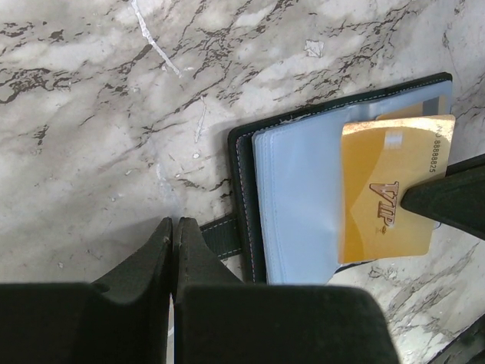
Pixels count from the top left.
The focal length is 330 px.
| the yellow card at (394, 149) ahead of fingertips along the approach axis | 4.2 cm. |
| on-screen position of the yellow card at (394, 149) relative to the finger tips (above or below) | Above. |
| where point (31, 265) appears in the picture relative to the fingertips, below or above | Below. |
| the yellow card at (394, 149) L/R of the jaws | Right. |
